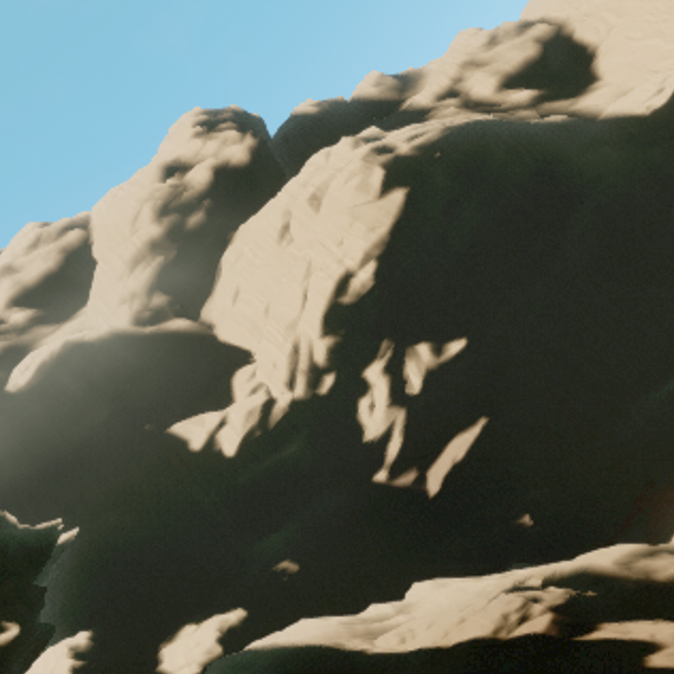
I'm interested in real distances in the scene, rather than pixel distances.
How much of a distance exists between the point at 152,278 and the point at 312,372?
81.1 ft

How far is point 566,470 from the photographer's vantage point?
5224 cm

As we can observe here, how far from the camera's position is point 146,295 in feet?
231

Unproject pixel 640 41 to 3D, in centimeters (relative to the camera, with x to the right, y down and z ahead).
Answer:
(3378, -3334, 8300)

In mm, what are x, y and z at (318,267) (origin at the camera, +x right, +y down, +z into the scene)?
(-1796, -5771, 57734)

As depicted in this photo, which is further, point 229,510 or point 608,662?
point 229,510

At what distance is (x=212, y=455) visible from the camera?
5507 cm

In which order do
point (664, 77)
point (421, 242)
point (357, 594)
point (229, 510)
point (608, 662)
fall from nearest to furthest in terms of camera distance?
1. point (608, 662)
2. point (357, 594)
3. point (229, 510)
4. point (421, 242)
5. point (664, 77)

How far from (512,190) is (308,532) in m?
35.3

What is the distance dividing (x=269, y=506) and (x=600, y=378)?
27.0 metres

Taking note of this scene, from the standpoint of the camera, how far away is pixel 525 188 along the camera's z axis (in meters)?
63.3

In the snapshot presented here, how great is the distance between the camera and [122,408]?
64.0 meters

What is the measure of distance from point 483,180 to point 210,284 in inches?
1184

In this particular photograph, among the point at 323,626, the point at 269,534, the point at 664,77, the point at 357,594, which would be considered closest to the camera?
the point at 323,626

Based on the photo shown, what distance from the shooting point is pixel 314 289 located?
186ft

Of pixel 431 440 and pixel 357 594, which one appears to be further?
pixel 431 440

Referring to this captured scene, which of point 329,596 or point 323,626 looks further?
point 329,596

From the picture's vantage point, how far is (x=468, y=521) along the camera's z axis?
48907mm

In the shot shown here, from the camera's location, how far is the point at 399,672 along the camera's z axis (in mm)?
18540

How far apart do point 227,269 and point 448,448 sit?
98.2ft

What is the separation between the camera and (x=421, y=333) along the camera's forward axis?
180 ft

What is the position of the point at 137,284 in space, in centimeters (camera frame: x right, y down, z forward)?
(-2154, -556, 7113)

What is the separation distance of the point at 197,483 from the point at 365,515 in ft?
49.0
